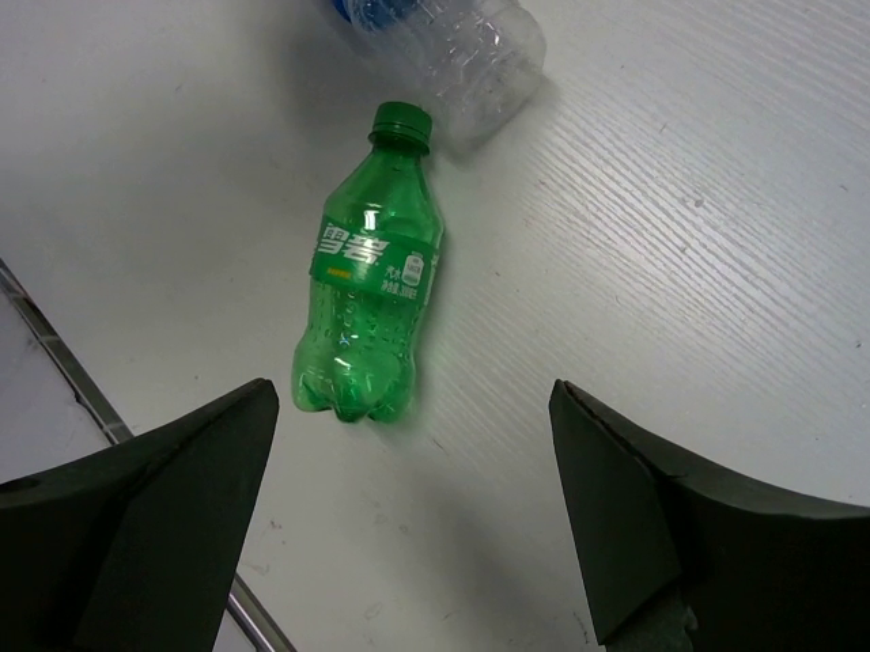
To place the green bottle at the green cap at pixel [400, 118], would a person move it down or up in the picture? up
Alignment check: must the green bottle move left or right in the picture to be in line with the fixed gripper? right
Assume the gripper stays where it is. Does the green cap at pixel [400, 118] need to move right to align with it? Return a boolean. true
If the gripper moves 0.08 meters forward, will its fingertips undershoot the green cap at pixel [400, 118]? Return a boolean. true
